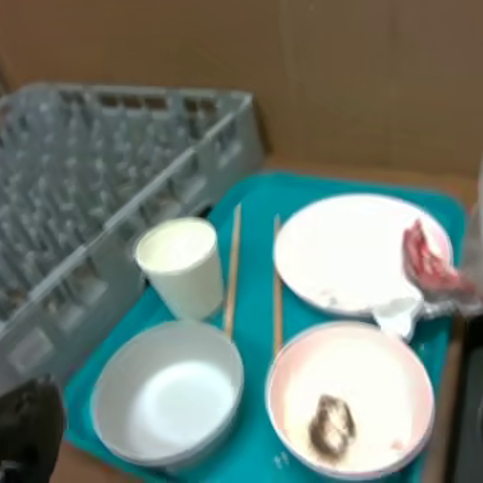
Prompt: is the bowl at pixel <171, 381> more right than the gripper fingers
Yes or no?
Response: no

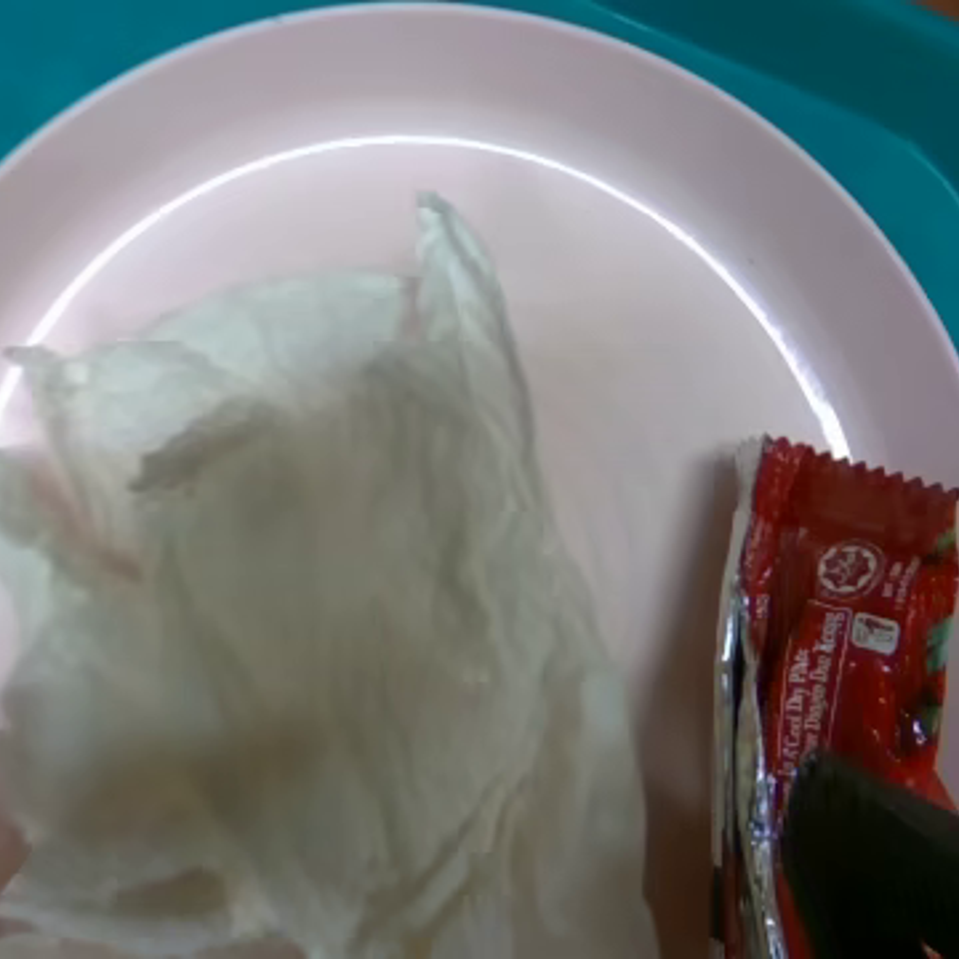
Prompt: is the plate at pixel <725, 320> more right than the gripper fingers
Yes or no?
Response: yes

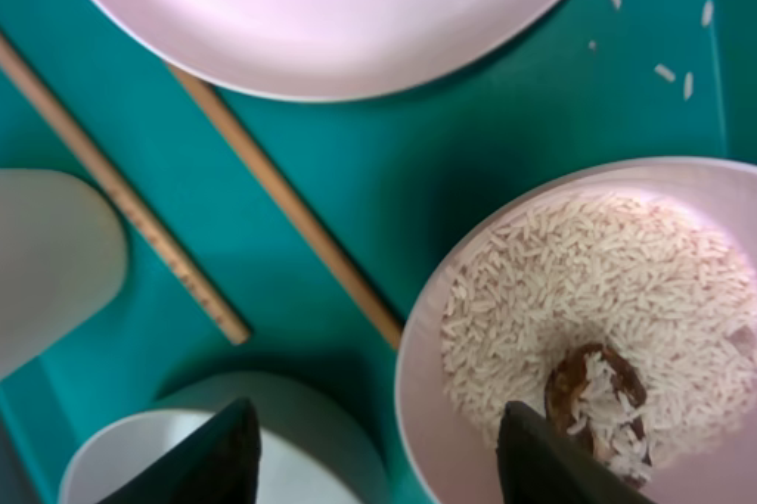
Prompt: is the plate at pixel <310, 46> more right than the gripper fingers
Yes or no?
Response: no

